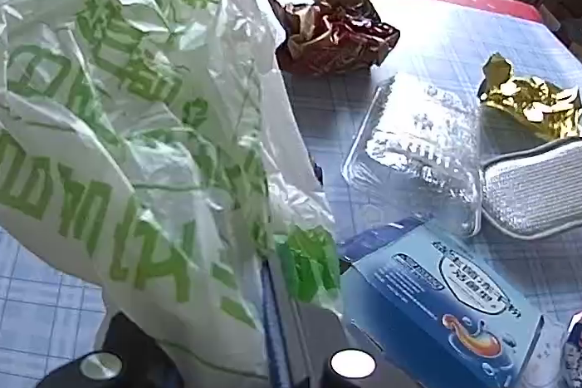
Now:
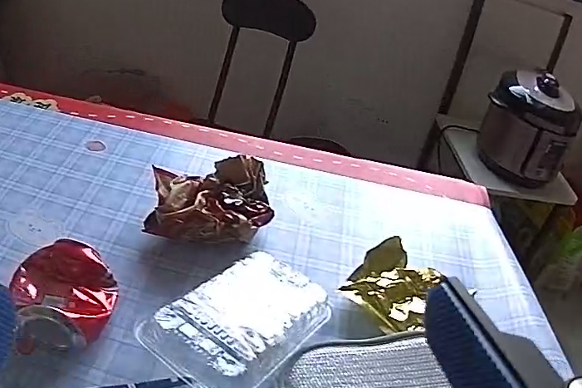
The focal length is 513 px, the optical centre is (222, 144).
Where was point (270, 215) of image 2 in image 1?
[396, 35]
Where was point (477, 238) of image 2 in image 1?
[551, 52]
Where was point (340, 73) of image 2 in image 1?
out of view
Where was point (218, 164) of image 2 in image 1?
out of view
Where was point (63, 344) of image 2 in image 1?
hidden
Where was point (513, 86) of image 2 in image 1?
out of view
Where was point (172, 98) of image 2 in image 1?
out of view
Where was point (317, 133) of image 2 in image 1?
out of view
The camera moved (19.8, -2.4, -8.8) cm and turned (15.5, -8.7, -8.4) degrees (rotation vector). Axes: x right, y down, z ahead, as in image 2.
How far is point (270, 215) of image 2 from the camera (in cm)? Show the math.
Same point in image 1: (396, 35)
Lens distortion: too large to triangulate
Depth by eye: about 53.9 cm
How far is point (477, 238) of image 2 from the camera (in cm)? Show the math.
Same point in image 1: (551, 52)
Lens distortion: too large to triangulate
Depth by eye: about 59.1 cm
